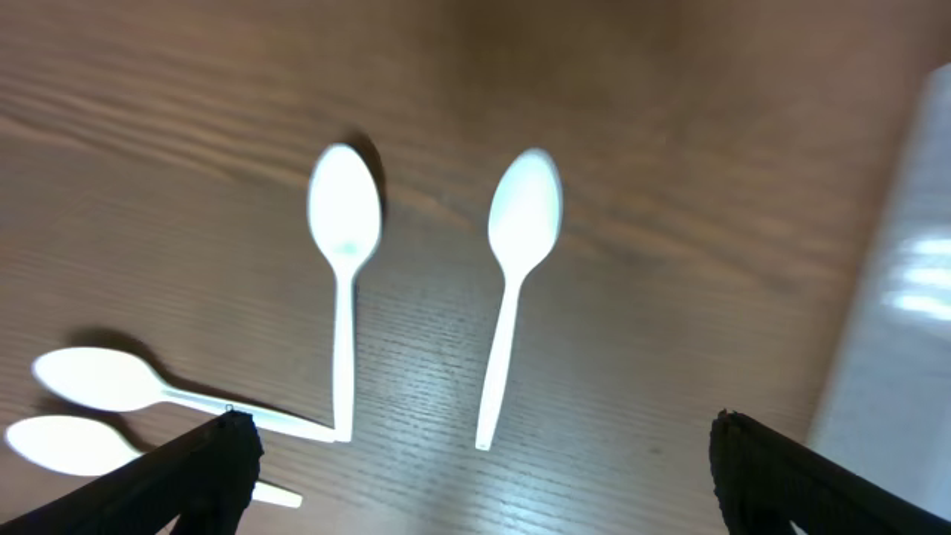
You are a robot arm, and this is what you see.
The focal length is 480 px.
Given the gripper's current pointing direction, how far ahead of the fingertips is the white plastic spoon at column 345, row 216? 171 mm
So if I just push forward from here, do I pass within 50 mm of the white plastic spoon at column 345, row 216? No
